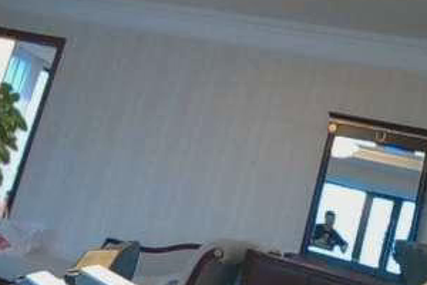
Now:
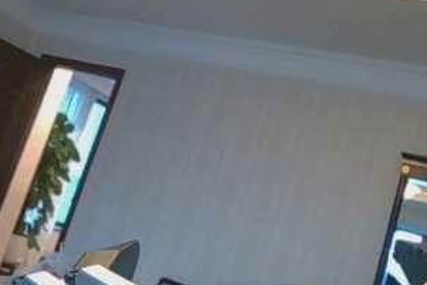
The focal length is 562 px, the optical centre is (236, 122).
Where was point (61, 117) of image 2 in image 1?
[6, 87]
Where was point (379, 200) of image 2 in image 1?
[309, 156]
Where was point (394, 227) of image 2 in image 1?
[323, 180]
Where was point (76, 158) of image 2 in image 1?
[23, 127]
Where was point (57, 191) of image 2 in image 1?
[5, 160]
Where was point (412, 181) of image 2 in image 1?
[338, 138]
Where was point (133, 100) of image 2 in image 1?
[74, 68]
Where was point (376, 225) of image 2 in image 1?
[306, 179]
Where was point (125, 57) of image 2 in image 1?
[66, 26]
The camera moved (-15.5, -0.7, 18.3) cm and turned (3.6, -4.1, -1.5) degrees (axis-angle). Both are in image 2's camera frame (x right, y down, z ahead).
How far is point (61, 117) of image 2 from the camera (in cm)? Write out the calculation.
Match in image 1: (6, 87)
Lens distortion: small
Without the rotation = (6, 87) rotated by (-3.6, 4.1, 1.5) degrees = (53, 117)
Shift in x = 53 - 61 = -8 px, too small to triangulate
Depth by eye ≈ 496.4 cm
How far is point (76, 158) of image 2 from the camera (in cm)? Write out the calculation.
Match in image 1: (23, 127)
Lens distortion: small
Without the rotation = (23, 127) rotated by (-3.6, 4.1, 1.5) degrees = (67, 157)
Shift in x = 67 - 76 = -9 px, too small to triangulate
Depth by eye ≈ 482.4 cm
